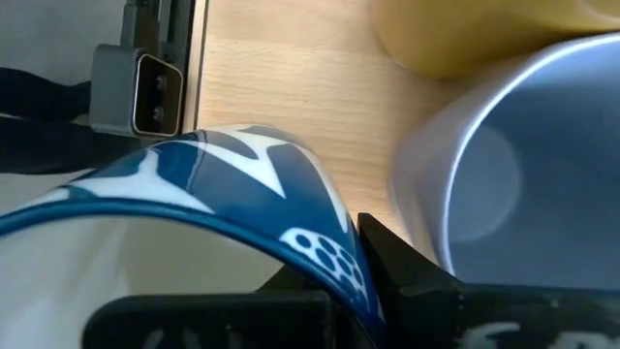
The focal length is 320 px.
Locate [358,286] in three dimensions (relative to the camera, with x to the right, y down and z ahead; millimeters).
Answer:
(9, 23, 65)

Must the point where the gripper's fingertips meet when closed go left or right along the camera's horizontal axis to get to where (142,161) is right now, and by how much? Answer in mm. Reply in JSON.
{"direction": "left", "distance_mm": 52}

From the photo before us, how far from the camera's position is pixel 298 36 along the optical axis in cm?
16.5

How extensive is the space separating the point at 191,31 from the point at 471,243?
0.213 metres

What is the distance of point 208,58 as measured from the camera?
16.6 cm

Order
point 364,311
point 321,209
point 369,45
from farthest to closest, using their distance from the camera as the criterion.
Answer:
point 369,45 > point 321,209 > point 364,311

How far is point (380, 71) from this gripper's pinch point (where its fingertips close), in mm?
95

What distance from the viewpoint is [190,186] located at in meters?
0.064

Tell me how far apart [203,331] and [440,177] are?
6.2 cm

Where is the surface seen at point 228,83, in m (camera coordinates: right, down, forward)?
(-0.047, -0.048, 0.167)

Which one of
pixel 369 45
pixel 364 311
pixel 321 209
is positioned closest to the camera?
pixel 364 311

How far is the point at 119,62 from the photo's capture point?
0.159 m

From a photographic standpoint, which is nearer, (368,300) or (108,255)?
(368,300)

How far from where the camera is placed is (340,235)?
7.8cm

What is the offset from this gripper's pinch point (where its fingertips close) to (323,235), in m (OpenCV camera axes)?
(-0.009, -0.005, -0.038)

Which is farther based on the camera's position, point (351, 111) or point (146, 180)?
point (351, 111)

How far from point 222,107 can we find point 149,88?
0.042m

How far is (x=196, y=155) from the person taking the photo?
0.080 meters

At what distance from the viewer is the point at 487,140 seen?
0.539 feet

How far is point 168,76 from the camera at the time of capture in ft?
0.600

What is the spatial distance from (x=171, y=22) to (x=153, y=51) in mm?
38

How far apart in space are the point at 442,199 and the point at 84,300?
111mm

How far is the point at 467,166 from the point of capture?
0.168 meters

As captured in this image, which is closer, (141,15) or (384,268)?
(384,268)

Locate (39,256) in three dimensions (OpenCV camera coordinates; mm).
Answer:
(-74, 22, 82)

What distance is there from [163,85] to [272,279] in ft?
0.521

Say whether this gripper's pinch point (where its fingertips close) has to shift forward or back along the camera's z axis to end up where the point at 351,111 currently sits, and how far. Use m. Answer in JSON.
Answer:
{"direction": "forward", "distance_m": 0.059}
